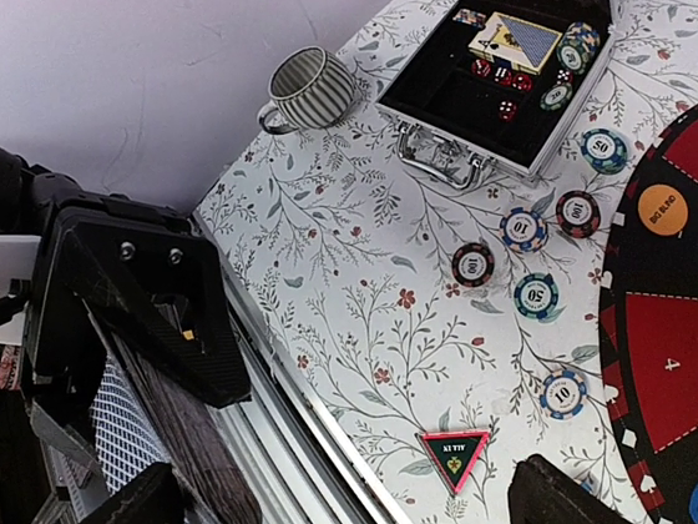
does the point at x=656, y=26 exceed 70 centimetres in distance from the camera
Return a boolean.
False
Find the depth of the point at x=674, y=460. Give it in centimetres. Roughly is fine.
Maybe 24 centimetres.
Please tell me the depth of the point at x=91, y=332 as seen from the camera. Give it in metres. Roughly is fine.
It's about 0.14 metres away.
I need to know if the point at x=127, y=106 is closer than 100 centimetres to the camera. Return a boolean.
True
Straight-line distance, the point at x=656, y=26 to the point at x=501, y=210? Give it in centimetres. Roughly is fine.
Around 31 centimetres, point to point.
